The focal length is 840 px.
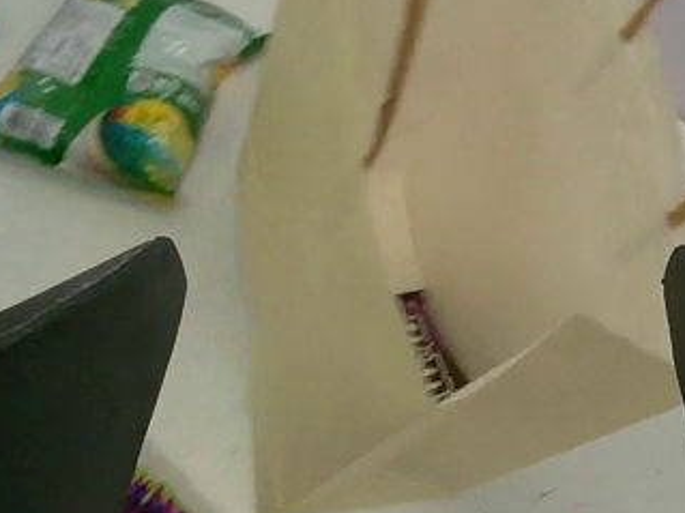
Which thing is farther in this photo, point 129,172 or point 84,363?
point 129,172

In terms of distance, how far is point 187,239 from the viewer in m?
0.527

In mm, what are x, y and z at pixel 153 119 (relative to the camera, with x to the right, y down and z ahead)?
(-112, -83, 516)

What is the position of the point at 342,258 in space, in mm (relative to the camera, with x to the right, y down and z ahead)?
(1, 0, 294)

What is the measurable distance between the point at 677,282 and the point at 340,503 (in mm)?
330

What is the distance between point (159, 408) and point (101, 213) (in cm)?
12.4

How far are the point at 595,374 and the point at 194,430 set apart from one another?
285mm

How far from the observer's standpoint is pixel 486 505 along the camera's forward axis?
0.488 metres

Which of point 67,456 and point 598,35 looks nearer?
point 67,456

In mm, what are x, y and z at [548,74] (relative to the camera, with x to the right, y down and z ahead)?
(90, -80, 356)

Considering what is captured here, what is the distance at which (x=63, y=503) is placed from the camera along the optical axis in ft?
0.375

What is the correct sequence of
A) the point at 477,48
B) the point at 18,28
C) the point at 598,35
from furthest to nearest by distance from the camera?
the point at 18,28
the point at 477,48
the point at 598,35

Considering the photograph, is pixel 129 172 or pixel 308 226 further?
pixel 129 172

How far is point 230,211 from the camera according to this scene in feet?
1.759

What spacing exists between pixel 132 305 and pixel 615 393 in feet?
0.610

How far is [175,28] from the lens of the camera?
53.7 cm

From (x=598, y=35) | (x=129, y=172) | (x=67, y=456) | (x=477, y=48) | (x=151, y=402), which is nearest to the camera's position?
(x=67, y=456)

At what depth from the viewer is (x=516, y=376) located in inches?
10.11

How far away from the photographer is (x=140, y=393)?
13.9 cm

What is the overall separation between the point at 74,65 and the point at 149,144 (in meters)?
0.072

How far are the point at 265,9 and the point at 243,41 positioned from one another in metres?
0.056

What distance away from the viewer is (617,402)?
0.911 ft

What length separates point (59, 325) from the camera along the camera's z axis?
0.111m
